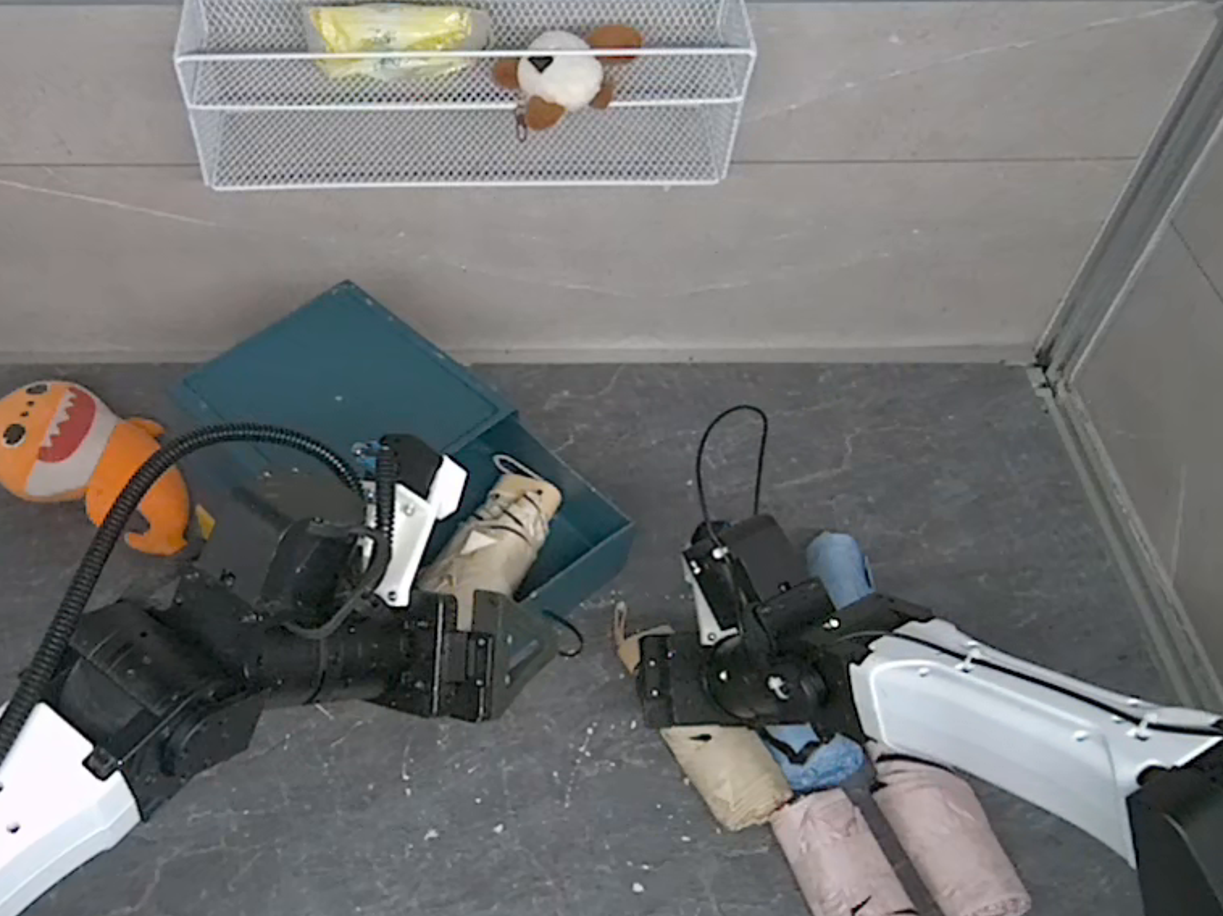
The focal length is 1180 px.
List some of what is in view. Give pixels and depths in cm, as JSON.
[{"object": "brown white plush dog", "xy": [560, 71], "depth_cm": 87.0}, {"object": "yellow package in basket", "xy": [350, 37], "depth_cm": 85.4}]
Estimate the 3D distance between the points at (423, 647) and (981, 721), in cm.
27.7
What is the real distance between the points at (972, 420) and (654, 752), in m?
0.51
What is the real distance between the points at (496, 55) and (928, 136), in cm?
44.2
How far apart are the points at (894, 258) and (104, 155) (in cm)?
77.3
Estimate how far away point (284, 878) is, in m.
0.89
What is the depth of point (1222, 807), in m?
0.46
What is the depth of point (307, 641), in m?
0.56
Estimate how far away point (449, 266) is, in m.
1.18
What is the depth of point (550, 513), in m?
0.89
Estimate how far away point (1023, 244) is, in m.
1.16
